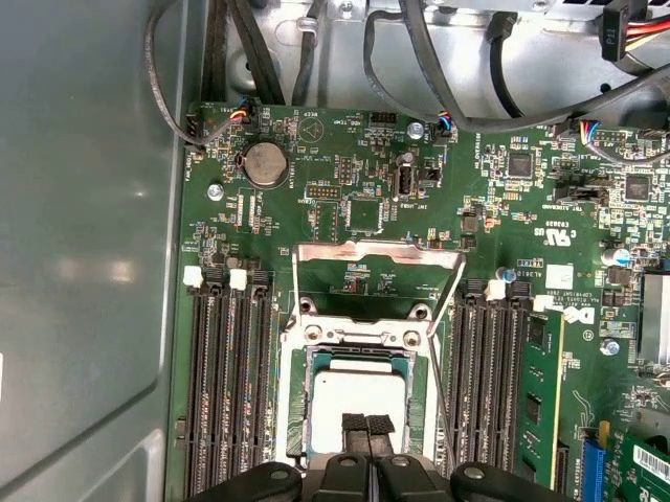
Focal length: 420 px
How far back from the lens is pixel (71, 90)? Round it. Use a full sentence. From the lens, pixel (71, 90) is about 12 cm away.
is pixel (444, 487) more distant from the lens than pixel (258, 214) No
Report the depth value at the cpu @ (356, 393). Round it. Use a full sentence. In camera coordinates, the cpu @ (356, 393) has a depth of 19 cm.
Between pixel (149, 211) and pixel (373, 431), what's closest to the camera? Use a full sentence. Weighing pixel (149, 211) against pixel (373, 431) for camera distance, the nearer is pixel (373, 431).
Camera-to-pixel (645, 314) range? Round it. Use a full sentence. Relative to the camera, pixel (645, 314) sits at a depth of 20 cm.
